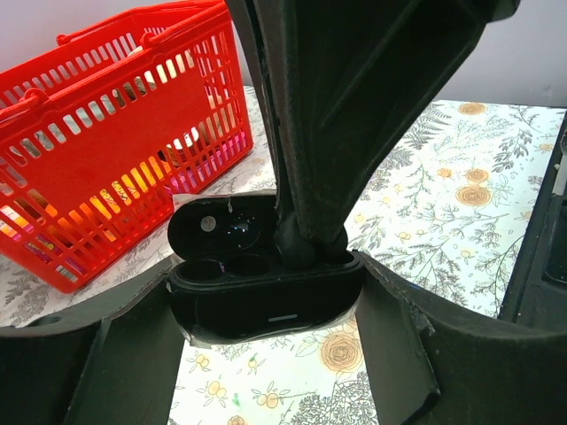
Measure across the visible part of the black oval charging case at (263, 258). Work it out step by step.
True span ≈ 4.8 cm
Edges: (258, 194), (270, 335)
Span in the image = √((270 - 258)² + (335 - 194)²) = 142 px
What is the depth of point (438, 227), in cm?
41.0
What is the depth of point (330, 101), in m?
0.10
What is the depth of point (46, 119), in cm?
36.1
